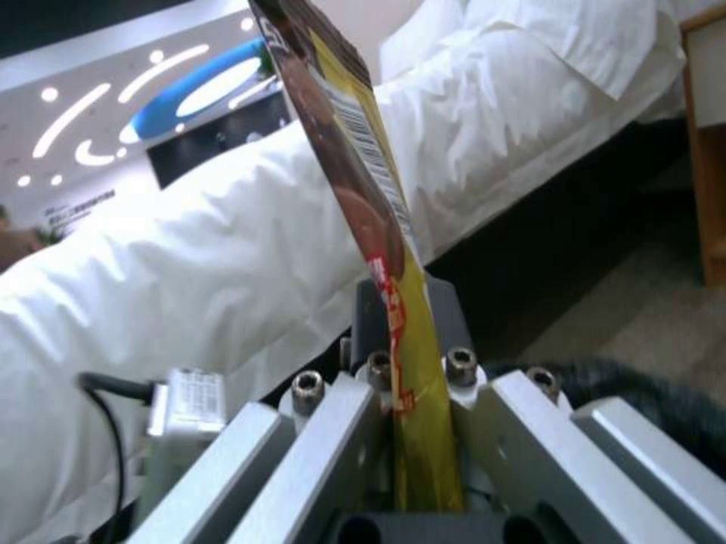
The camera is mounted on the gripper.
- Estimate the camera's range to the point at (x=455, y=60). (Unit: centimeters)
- ~64.7 cm
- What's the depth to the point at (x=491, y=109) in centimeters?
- ~63.9 cm
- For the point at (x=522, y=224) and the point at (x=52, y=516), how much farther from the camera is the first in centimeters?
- ~31.1 cm
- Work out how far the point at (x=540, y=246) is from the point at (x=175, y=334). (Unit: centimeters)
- ~68.9 cm
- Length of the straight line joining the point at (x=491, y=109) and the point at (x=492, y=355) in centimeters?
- ~51.8 cm
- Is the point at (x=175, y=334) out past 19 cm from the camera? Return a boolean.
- true
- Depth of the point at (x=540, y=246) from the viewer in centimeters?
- ~76.8 cm
